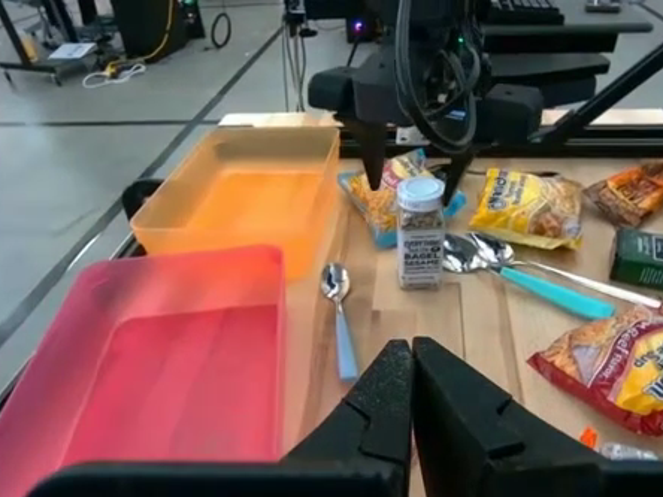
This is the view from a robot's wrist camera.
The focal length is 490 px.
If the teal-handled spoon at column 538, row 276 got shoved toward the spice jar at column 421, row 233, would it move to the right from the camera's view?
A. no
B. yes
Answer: A. no
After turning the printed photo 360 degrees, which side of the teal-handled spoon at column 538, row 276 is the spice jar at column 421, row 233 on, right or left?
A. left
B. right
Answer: A. left
